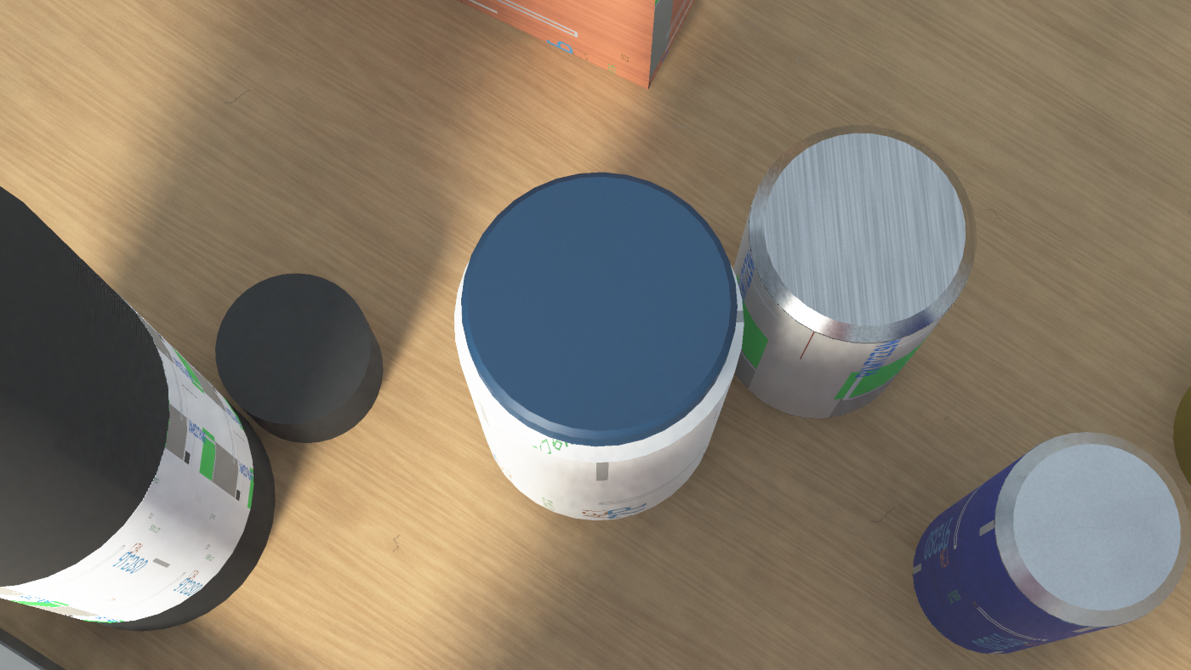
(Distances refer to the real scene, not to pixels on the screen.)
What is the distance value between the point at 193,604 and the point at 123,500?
14.4cm

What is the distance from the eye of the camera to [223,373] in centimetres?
57.9

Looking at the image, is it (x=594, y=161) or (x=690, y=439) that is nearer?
(x=690, y=439)

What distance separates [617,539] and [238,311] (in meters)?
0.151

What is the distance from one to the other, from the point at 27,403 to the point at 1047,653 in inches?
14.46

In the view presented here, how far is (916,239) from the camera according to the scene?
0.499 m

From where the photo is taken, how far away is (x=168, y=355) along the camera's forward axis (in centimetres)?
47.2

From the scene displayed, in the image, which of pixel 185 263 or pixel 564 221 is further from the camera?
pixel 185 263

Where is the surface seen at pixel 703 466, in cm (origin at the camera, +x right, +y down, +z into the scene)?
(3.8, 4.6, 60.7)

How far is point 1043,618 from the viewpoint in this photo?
1.561 ft

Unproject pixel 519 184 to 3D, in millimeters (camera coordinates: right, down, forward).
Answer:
(-28, -55, 631)

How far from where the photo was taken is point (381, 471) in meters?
0.606

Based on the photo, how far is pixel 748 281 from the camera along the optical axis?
521 millimetres

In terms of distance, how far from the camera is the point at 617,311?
469mm

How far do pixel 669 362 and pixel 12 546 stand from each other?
17.2cm

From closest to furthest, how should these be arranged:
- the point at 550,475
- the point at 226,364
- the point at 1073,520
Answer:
1. the point at 1073,520
2. the point at 550,475
3. the point at 226,364

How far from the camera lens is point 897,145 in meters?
0.506

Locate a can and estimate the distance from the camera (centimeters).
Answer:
(1054,547), 46.6 centimeters
